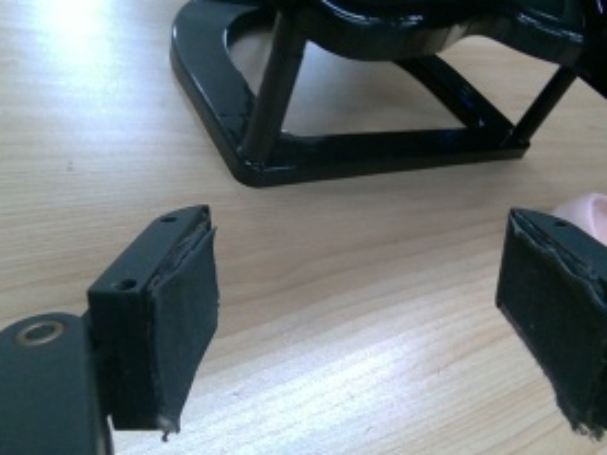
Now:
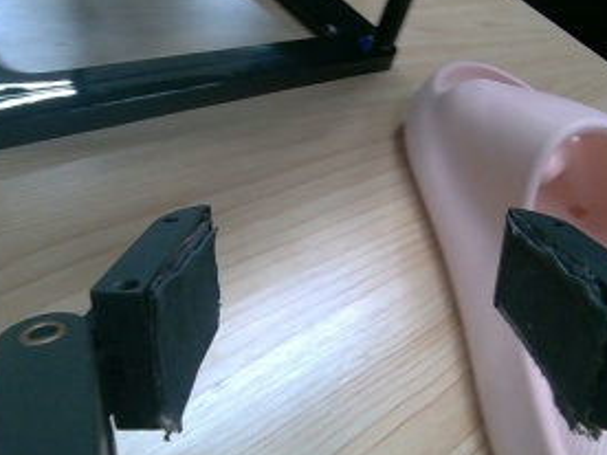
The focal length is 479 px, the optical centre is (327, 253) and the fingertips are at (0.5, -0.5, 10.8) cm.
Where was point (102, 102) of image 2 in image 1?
[341, 160]
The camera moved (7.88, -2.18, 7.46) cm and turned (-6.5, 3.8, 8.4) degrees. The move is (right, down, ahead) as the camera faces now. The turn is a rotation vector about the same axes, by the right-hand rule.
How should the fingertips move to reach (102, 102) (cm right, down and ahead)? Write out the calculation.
Same point in image 1: (341, 160)
Lens distortion: small
Without the rotation = (341, 160) rotated by (6.5, -3.8, -8.4) degrees = (291, 103)
Parallax in x = 291 - 102 = 189 px
Pixels from centre = 291 - 327 = -36 px
Depth = (focal length * move right - pixels from centre * move ahead) / parallax = (479 * 7.88 - (-36) * 7.46) / 189 = (3774.52 - (-268.56)) / 189 = 4043.08 / 189 = 21.4 cm
Right of the camera ≈ -10.2 cm
Down from the camera ≈ -6.8 cm
Offset = (right, down, depth) - fingertips = (-10.2, -6.8, 21.4) - (0.5, -0.5, 10.8) = (-10.7, -6.3, 10.6) cm
Between the fingers? no
